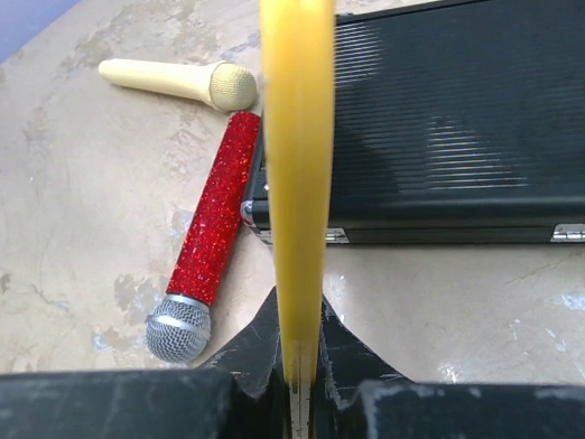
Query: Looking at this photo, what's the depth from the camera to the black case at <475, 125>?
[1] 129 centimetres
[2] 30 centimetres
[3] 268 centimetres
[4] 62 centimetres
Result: [2] 30 centimetres
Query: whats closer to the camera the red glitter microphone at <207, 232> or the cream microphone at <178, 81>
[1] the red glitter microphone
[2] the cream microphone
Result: [1] the red glitter microphone
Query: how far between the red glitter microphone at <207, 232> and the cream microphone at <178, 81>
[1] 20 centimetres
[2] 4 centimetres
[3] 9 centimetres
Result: [1] 20 centimetres
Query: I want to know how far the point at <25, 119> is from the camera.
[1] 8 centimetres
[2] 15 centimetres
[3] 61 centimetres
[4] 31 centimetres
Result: [3] 61 centimetres
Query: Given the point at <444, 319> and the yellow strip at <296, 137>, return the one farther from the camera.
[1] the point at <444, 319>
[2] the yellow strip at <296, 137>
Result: [1] the point at <444, 319>
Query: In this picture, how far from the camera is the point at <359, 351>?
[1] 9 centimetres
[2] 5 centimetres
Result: [1] 9 centimetres
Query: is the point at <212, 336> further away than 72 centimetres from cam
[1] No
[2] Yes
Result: [1] No
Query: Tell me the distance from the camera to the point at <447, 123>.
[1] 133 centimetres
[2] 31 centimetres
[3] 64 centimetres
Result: [2] 31 centimetres
